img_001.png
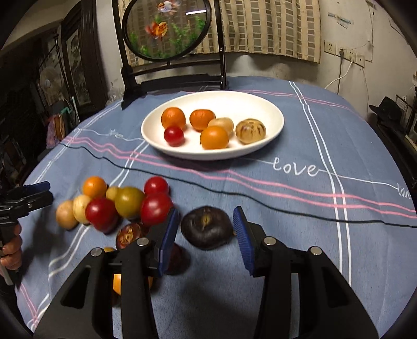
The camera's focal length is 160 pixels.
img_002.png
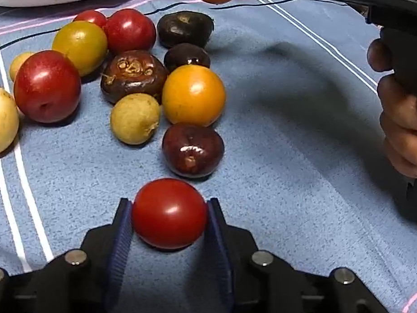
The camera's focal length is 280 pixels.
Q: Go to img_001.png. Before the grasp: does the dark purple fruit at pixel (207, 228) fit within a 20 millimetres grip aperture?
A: no
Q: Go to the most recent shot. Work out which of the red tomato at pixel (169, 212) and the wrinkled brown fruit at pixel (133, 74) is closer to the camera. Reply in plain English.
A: The red tomato, it seems.
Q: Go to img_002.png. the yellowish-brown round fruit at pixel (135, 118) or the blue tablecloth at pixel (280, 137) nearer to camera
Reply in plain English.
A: That's the yellowish-brown round fruit.
